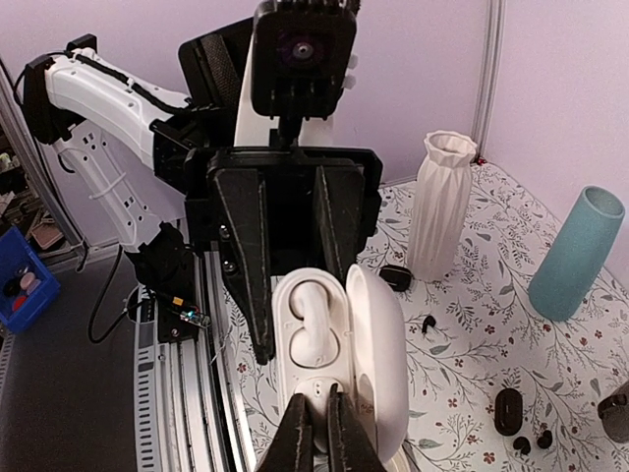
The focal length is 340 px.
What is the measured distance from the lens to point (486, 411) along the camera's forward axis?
0.365 meters

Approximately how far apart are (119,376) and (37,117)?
39.6 cm

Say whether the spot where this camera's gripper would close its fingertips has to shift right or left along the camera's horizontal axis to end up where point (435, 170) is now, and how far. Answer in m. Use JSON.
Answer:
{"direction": "right", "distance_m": 0.152}

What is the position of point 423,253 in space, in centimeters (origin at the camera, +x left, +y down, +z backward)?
(-16.4, 3.0, -49.7)

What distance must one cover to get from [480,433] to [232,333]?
0.388 m

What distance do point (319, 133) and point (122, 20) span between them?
50.5cm

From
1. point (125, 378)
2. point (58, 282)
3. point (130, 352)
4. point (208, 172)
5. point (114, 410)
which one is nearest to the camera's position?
point (208, 172)

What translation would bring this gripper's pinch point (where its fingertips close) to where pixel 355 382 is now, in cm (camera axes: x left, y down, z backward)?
(-1.1, -0.8, -0.1)

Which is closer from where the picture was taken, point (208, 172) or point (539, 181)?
point (208, 172)

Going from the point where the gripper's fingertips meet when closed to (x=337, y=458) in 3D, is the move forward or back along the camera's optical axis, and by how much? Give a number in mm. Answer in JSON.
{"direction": "back", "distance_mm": 31}

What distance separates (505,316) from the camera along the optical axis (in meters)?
0.467

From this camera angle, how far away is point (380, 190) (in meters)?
0.731

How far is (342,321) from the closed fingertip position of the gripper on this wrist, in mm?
27

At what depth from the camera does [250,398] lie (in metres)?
0.416

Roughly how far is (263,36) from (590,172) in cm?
68.2

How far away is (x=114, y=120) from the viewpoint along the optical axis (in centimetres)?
26.3

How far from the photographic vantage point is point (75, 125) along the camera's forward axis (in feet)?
1.062

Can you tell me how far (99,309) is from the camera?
1.776ft

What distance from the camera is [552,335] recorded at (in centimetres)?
42.5

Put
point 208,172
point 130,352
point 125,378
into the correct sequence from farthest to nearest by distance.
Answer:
point 130,352 > point 125,378 > point 208,172

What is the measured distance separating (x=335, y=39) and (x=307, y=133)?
6.3cm

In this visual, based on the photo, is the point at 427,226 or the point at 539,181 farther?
the point at 539,181

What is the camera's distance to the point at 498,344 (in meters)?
0.435

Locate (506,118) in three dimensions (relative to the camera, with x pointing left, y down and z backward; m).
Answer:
(-0.459, -0.278, -0.686)

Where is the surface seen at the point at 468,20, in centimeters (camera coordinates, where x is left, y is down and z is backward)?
(-33.8, -47.3, -58.6)

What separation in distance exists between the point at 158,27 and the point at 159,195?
1.166 ft

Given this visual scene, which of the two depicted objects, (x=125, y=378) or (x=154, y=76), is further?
(x=154, y=76)
